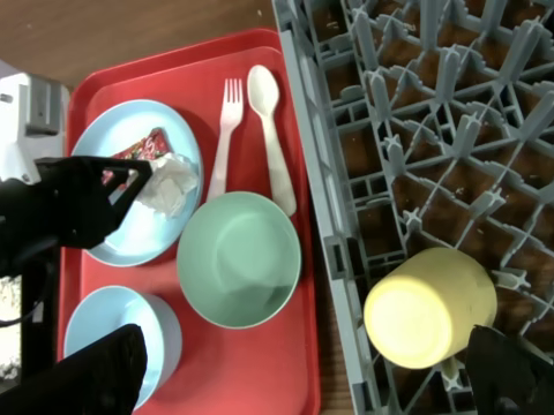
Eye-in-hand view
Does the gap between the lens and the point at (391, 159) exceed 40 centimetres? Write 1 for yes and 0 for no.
0
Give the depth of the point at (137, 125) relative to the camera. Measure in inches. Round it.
17 inches
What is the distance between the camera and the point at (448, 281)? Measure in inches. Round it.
9 inches
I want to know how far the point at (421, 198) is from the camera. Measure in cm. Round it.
32 centimetres
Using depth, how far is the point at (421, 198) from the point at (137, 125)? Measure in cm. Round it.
32 centimetres
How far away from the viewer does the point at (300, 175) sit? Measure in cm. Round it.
36 centimetres
